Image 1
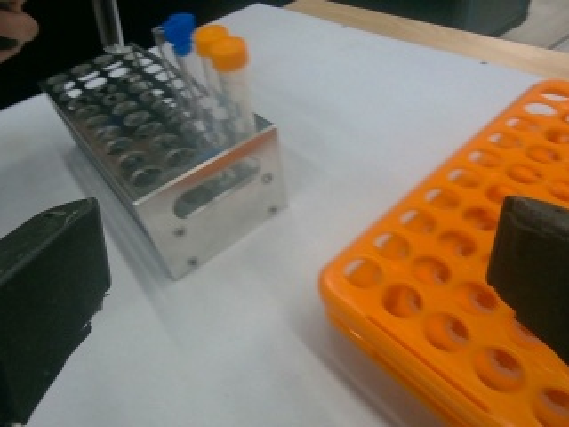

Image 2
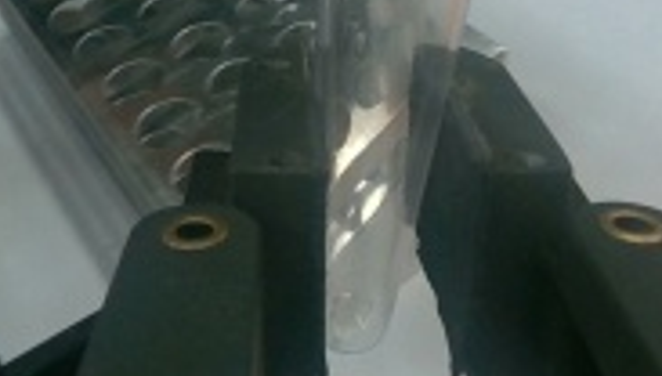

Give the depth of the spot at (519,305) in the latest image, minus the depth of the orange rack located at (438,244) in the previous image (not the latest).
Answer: -11.3 centimetres
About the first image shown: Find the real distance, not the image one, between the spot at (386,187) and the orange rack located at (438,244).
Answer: 10.9 centimetres
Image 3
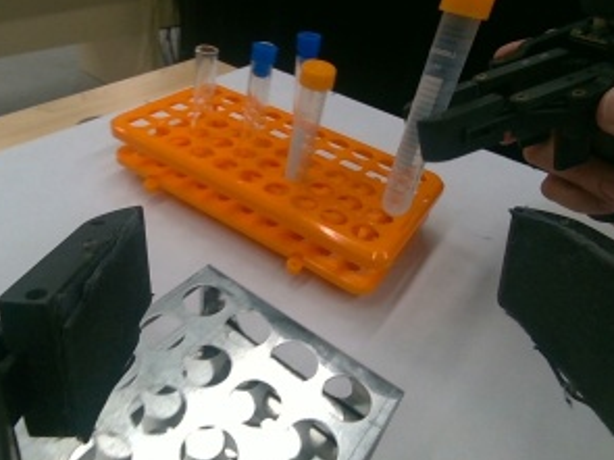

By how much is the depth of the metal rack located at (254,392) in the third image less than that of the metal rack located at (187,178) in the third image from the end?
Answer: 6.3 centimetres
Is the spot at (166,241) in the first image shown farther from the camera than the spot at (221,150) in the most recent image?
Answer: no
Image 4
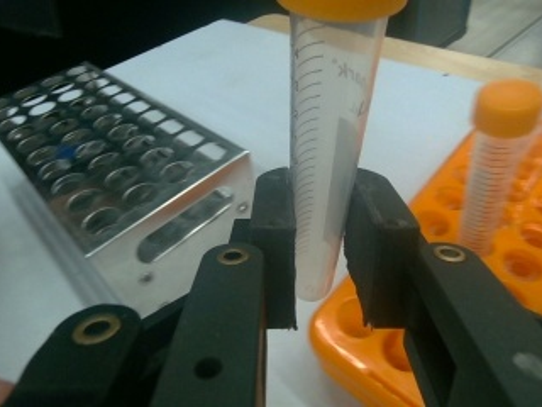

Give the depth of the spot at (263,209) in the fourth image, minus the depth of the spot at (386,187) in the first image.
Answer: -21.6 centimetres
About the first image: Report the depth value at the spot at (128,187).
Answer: 22.2 centimetres
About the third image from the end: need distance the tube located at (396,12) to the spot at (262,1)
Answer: 18.2 centimetres
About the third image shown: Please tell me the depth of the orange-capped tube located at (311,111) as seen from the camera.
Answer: 28.1 centimetres
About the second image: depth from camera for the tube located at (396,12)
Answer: 6.9 centimetres
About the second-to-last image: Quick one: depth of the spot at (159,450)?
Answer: 14.0 centimetres
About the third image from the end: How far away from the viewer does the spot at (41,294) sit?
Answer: 27.5 centimetres
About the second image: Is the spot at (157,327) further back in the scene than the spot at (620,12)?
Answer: no
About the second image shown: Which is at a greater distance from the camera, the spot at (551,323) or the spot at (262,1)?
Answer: the spot at (262,1)
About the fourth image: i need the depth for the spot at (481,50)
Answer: 178.3 centimetres
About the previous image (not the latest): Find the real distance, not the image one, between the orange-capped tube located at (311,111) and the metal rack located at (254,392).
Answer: 17.9 centimetres
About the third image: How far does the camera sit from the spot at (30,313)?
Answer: 6.1 centimetres
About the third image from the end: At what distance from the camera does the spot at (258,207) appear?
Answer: 7.8 centimetres
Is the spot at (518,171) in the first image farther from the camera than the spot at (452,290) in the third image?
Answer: no
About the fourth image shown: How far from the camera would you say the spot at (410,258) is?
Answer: 7.6 centimetres
